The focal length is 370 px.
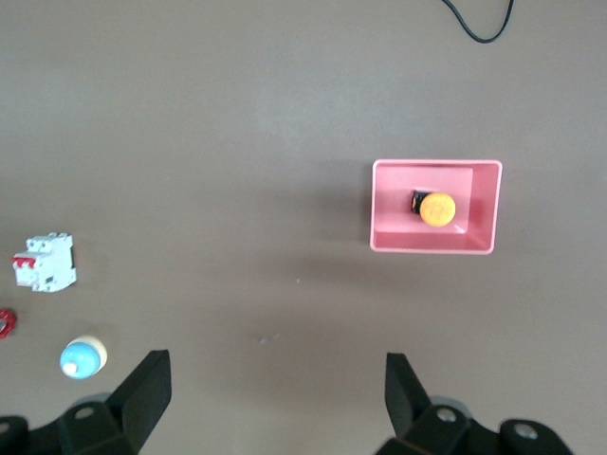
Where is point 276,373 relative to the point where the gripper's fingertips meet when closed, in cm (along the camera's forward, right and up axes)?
(40.6, -3.5, -16.5)

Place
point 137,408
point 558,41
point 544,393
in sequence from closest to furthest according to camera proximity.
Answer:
point 137,408 → point 558,41 → point 544,393

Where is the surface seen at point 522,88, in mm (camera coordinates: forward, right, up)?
(459, 273, 177)

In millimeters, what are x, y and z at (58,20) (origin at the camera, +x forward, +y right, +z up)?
(496, -337, 285)

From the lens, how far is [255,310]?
0.553 meters

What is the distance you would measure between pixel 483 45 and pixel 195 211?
0.439 metres

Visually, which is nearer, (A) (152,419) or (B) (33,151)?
(A) (152,419)

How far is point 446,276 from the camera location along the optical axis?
1.692ft

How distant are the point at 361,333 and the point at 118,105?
1.569 feet

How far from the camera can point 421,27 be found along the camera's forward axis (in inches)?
17.93

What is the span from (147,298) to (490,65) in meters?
0.581

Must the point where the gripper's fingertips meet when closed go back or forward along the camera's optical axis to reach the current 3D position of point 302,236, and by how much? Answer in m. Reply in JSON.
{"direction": "forward", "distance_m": 0.360}

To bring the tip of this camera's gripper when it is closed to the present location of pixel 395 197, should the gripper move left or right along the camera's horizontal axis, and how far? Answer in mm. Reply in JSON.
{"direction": "right", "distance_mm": 132}

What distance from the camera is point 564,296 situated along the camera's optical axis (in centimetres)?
50.5

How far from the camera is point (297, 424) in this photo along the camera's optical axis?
58.4 centimetres

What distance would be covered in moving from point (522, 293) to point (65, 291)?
27.06 inches

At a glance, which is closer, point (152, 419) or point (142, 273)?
point (152, 419)

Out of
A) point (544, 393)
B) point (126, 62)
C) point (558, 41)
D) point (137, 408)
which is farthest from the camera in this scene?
point (544, 393)

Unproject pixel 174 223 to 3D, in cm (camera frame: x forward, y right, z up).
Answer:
(53.7, -19.3, 0.8)

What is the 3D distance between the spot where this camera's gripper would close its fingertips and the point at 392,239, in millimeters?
338

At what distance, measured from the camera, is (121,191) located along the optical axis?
53.6 cm

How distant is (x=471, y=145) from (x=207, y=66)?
36.6cm

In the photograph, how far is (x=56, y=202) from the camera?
1.801 feet

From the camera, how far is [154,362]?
0.136 meters

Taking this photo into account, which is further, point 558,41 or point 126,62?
point 126,62

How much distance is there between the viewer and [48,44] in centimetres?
50.4

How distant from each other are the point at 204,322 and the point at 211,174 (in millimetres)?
227
